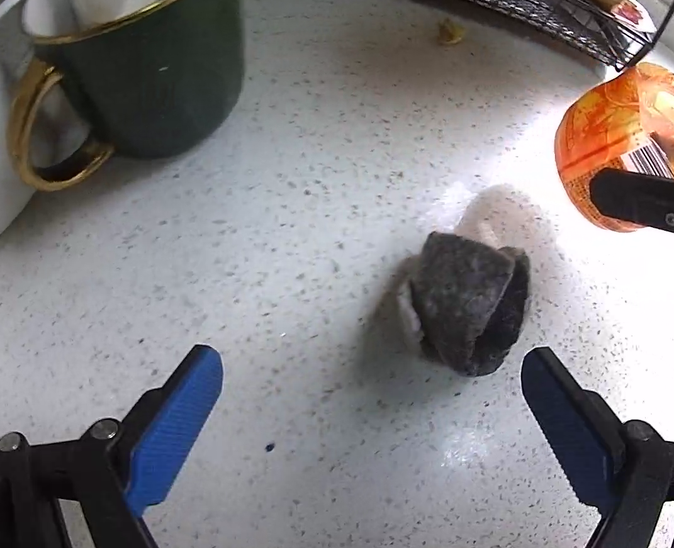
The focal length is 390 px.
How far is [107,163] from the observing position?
174 mm

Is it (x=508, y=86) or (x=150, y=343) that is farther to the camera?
(x=508, y=86)

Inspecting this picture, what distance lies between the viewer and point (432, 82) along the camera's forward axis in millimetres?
204

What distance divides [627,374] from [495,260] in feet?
0.459

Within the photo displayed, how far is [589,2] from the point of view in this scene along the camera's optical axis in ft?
0.543

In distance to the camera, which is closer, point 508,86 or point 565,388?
point 565,388

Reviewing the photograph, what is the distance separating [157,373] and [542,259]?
0.203 meters

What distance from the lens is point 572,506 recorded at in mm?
159

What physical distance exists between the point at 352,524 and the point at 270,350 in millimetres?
91

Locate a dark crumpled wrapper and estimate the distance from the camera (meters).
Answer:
(467, 302), 0.136 meters

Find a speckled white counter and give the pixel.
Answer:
[250,207]

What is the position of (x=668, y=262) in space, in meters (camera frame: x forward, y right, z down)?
(0.199, 0.235, -0.002)

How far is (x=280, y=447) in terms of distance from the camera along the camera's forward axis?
0.515ft

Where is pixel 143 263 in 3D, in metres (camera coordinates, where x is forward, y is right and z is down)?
(0.167, -0.092, -0.003)

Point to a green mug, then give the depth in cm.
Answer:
(156,69), 11.5 cm

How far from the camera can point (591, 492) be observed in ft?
0.202

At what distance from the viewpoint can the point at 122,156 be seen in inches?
6.93

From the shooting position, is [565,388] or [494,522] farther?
[494,522]

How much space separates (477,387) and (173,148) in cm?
18.9

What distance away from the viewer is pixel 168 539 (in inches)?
5.53
